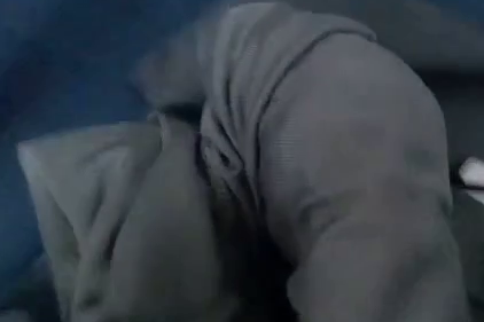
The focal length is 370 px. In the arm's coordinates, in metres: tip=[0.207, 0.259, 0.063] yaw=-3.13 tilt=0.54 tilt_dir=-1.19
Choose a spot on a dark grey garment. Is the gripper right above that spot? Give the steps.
Dark grey garment: pixel (351, 181)
Going straight down, the gripper lands at: (330, 258)
Gap right in the picture: about 0.009 m
Gap up in the picture: about 0.016 m
Picture right, in the arm's axes = (cos(yaw), sin(yaw)) = (cos(-3.13), sin(-3.13)) = (-1.000, -0.012)
Picture up, in the arm's axes = (-sin(yaw), cos(yaw)) = (0.012, -1.000)
Move = gap right * picture right + gap up * picture up = 0.009 * (-1.000, -0.012) + 0.016 * (0.012, -1.000) = (-0.009, -0.016) m
Target = tip + move = (0.207, 0.259) + (-0.009, -0.016) = (0.198, 0.243) m
Length of the move = sqrt((-0.009)^2 + (-0.016)^2) = 0.018 m
Lined up (within 0.02 m)? 0.018 < 0.02, so yes
